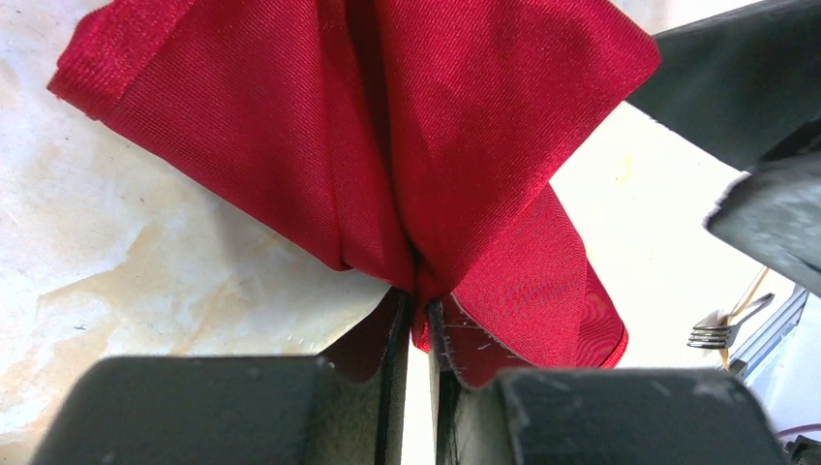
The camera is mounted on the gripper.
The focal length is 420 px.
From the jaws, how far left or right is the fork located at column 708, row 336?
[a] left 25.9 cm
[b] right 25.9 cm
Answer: [b]
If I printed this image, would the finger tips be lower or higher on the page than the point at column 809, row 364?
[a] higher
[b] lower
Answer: [a]
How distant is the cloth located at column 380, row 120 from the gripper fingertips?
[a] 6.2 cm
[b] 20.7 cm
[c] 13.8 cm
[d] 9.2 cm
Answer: [a]
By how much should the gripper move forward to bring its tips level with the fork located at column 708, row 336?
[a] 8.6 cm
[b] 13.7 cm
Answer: [a]
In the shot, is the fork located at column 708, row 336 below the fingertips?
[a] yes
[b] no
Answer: [a]
